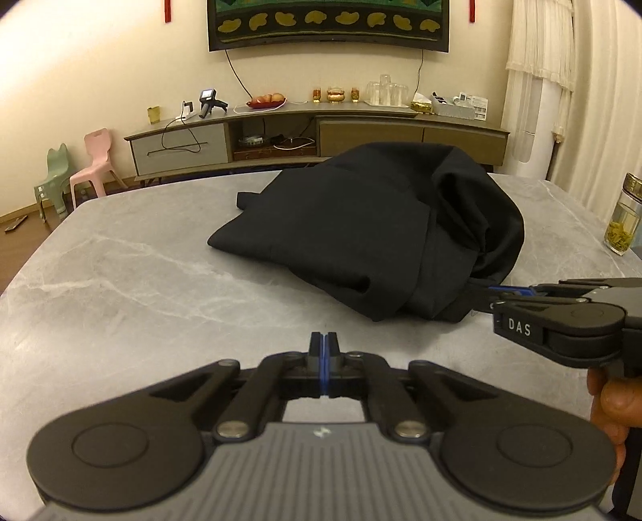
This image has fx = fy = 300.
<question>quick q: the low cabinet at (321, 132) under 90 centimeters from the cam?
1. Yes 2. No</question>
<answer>2.</answer>
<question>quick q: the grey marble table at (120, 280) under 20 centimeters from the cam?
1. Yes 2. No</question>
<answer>2.</answer>
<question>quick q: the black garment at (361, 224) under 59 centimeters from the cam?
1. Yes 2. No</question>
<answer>1.</answer>
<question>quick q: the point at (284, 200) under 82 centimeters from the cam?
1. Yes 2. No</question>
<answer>1.</answer>
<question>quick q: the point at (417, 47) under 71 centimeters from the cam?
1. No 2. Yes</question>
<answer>1.</answer>
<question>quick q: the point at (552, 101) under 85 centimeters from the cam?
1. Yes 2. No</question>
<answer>2.</answer>
